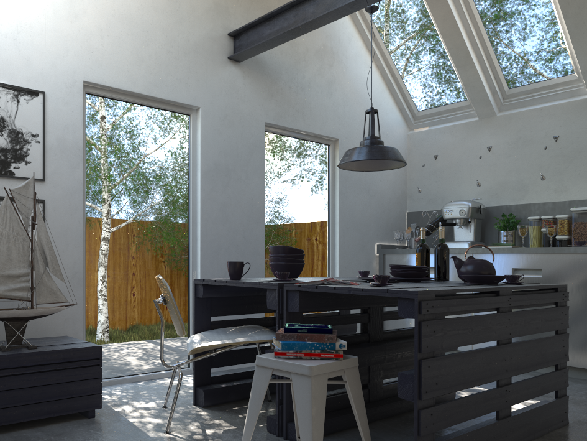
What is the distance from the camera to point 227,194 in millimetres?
4505

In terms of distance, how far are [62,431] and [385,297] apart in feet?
6.33

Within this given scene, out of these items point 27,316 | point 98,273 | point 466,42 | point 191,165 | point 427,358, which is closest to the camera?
point 427,358

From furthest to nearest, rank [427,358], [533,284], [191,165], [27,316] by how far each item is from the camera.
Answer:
[191,165] → [533,284] → [27,316] → [427,358]

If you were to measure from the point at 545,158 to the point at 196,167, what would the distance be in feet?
10.6

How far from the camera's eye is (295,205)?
5.17 meters

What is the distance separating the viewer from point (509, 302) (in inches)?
108

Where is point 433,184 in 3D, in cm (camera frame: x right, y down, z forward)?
(150, -38, 612)

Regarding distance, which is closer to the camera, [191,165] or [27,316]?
[27,316]

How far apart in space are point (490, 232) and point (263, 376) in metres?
3.98

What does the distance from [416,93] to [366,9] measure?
8.80ft

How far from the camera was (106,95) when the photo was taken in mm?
3848

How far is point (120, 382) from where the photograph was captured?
3.77 metres

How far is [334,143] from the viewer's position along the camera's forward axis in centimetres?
558

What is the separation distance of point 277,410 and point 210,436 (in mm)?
371

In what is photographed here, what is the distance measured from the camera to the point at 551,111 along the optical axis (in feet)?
17.5

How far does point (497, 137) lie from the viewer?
5.66 m

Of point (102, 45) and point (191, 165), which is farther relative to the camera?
point (191, 165)

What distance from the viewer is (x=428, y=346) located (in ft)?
7.33

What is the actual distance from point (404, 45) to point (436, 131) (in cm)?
96

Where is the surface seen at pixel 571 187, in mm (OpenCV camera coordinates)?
(2449, -278, 5161)

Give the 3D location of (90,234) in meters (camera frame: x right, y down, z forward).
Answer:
(-1.44, 0.10, 3.72)

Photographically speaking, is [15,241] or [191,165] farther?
[191,165]
